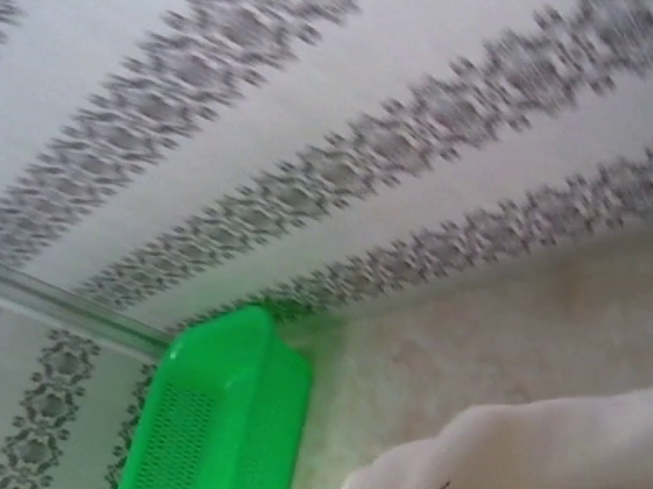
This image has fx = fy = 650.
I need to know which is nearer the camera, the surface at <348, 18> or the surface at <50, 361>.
surface at <348, 18>

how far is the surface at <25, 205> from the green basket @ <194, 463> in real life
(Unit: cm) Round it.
41

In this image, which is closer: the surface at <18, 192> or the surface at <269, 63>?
surface at <269, 63>

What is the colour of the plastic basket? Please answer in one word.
Green

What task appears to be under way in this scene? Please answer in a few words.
Possibly handling cloth near a basket

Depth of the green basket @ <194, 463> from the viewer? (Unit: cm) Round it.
88

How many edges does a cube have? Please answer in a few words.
Twelve edges

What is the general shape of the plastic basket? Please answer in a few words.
Roughly rectangular with rounded corners

